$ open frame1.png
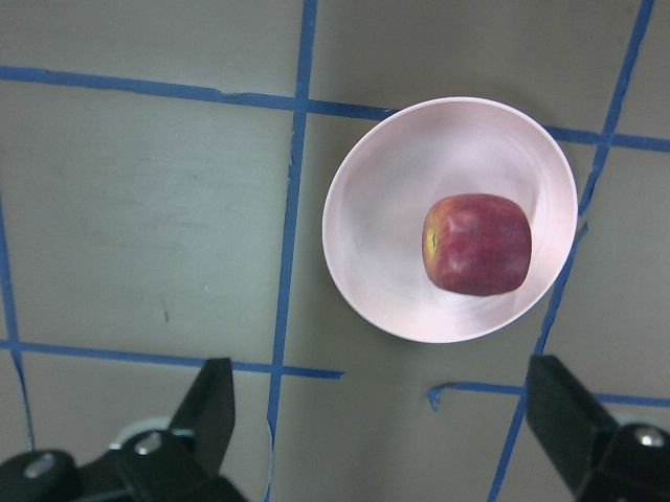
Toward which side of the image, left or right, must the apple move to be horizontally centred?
left
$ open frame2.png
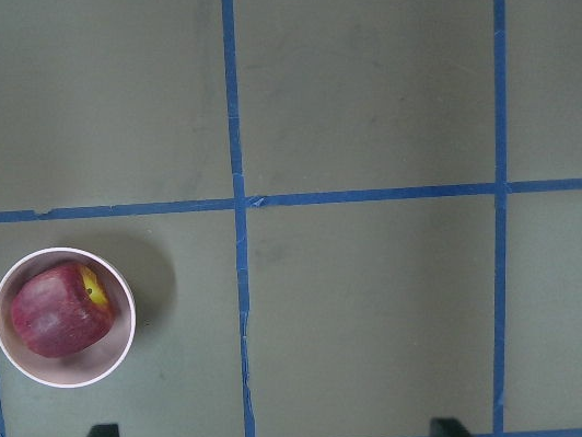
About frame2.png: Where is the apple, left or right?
left
